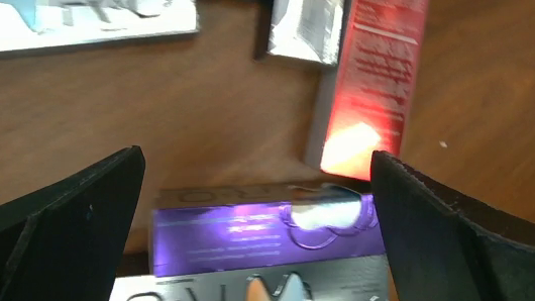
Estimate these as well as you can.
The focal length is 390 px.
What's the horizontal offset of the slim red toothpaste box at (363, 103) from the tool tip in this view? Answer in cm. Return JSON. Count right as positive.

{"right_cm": 6.8}

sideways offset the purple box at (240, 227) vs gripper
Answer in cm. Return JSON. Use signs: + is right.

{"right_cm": -1.4}

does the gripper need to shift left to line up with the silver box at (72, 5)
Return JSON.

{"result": true}

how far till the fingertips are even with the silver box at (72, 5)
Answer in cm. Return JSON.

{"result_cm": 11.0}

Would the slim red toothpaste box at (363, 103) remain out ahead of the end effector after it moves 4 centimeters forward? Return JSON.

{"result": true}

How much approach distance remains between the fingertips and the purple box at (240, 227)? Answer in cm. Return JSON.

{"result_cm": 1.8}

